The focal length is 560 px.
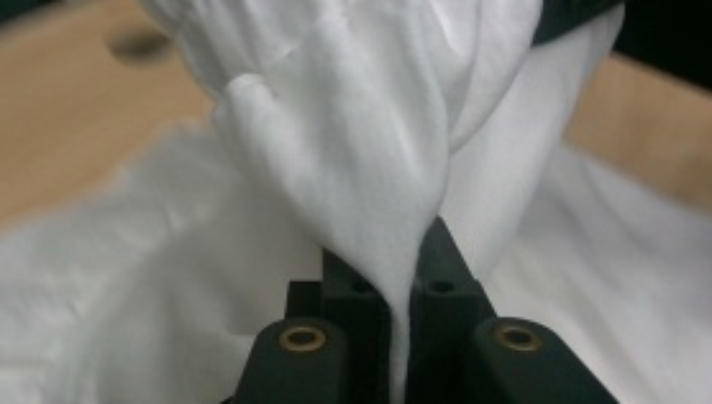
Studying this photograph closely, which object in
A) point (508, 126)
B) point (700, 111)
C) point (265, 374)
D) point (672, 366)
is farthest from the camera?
point (700, 111)

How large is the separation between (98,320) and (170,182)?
0.092 m

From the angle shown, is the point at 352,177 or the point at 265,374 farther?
the point at 352,177

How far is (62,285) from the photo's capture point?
0.269m

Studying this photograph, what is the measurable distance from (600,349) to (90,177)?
29.8 cm

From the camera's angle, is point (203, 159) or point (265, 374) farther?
point (203, 159)

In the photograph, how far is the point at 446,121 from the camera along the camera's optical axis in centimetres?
9.6

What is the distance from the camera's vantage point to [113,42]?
0.430 metres

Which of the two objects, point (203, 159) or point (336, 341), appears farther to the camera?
point (203, 159)

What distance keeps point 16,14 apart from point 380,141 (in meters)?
1.778

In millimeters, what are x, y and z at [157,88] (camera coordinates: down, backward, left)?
(-81, -395, 142)

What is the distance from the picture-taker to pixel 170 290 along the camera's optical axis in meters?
0.269

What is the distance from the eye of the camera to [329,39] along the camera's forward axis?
0.097 meters

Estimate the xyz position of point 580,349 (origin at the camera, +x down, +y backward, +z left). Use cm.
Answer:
(7.1, -27.0, -10.8)

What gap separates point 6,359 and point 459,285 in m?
0.240

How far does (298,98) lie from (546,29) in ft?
0.351

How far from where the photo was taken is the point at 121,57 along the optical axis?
16.41 inches

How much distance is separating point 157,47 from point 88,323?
0.816 feet

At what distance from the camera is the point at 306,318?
0.257ft

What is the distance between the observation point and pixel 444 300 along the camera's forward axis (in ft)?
0.262

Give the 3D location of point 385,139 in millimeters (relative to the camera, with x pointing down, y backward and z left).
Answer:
(-10, -91, -5)

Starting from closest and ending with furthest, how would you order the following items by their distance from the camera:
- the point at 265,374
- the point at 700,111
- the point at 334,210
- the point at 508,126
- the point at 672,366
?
the point at 265,374 → the point at 334,210 → the point at 508,126 → the point at 672,366 → the point at 700,111

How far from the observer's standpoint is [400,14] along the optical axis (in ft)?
0.318
